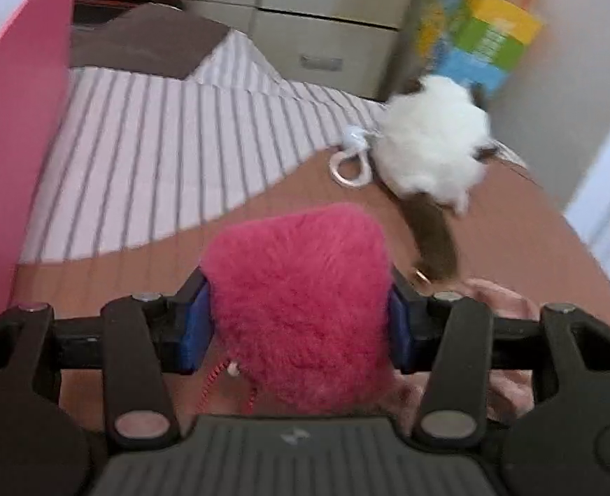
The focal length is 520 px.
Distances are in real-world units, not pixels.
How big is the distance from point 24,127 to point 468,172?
0.243m

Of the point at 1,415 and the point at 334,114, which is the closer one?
the point at 1,415

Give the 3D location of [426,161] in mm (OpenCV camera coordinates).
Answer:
(72, -50, 298)

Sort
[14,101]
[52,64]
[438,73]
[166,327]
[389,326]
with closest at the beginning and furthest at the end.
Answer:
[166,327]
[389,326]
[14,101]
[52,64]
[438,73]

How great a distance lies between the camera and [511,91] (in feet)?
2.561

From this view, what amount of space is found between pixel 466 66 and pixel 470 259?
1.768 feet

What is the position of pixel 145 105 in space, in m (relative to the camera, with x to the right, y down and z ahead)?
(-0.106, -0.092, 0.325)

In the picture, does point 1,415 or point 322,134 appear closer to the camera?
point 1,415

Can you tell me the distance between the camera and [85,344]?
0.094 m

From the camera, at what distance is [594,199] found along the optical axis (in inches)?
26.14

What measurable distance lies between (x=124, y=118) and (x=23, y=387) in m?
0.270

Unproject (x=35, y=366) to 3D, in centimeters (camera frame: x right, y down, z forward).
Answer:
(-4.2, 2.0, 7.4)

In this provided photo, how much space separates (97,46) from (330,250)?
0.382 metres

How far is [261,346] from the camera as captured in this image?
0.444 feet

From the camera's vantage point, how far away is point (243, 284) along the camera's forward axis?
13.9 centimetres

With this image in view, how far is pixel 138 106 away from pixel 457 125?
0.672 ft

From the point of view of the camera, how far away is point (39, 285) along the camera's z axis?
201 millimetres

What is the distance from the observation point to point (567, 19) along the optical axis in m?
0.646

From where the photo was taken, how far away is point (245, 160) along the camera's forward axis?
0.314m

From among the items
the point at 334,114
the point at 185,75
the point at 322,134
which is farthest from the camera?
the point at 185,75

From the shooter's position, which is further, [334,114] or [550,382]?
[334,114]

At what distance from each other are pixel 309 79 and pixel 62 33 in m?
0.961

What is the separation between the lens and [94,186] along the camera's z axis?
0.255m
